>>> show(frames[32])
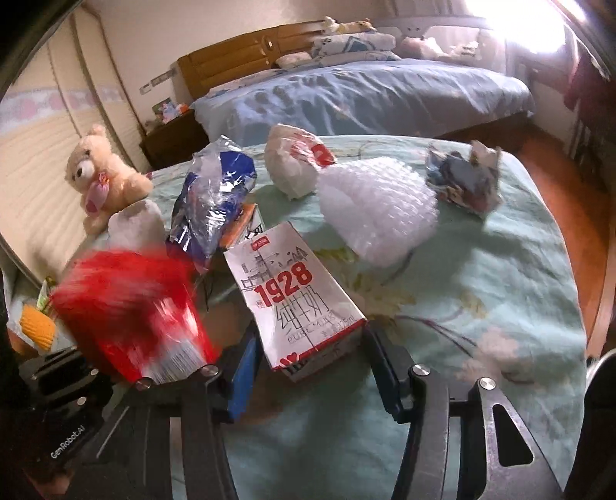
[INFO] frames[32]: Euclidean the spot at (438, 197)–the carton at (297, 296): 14.7 cm.
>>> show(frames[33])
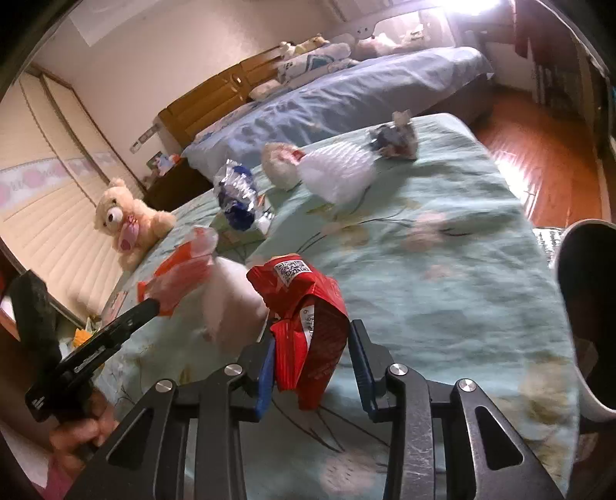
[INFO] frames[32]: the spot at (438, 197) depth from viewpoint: 17.3 cm.
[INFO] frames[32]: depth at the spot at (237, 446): 9.4 cm.
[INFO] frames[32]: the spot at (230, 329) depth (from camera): 14.3 cm.
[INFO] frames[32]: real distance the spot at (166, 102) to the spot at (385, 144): 223.8 cm.
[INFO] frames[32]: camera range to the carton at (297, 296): 11.1 cm.
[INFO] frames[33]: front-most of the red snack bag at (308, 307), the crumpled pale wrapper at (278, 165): The red snack bag.
